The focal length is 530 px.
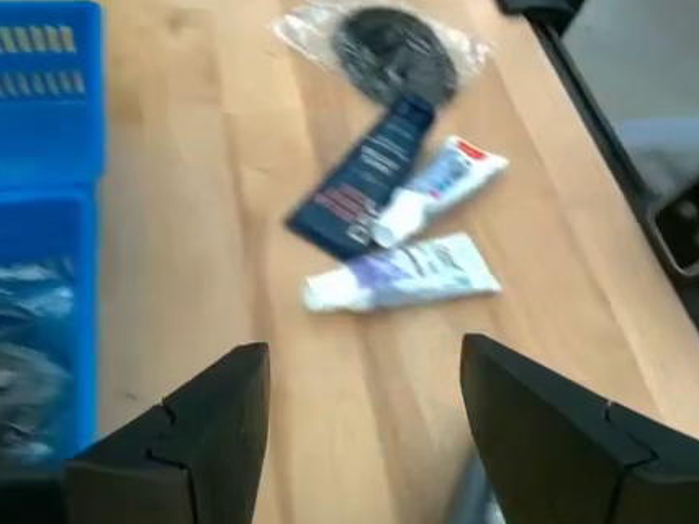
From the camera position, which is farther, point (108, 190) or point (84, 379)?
point (108, 190)

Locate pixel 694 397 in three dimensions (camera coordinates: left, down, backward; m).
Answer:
(-0.168, 0.066, -0.268)

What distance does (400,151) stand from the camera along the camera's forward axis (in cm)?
28.5

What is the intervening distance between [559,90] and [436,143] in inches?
4.32

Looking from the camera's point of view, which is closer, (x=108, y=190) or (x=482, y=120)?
(x=108, y=190)

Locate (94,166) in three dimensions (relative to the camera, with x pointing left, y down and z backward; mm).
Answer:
(101, -38, -203)

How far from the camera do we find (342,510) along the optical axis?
212 mm

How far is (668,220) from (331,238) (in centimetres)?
18.5

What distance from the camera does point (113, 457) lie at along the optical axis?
0.192 feet

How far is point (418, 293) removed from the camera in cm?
25.4

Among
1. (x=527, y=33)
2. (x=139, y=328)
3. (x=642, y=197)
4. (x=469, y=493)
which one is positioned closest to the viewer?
(x=469, y=493)

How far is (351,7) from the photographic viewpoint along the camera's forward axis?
1.224ft

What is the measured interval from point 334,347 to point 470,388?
147 mm

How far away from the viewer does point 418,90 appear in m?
0.318

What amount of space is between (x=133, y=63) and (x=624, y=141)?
314 millimetres

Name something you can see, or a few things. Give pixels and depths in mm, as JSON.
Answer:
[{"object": "white tubes", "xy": [405, 275], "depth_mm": 252}, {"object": "disc", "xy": [390, 46], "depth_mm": 334}, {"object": "dark tube", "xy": [357, 177], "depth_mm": 278}]

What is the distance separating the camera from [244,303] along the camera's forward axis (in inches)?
9.74

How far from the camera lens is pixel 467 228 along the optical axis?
29.4cm
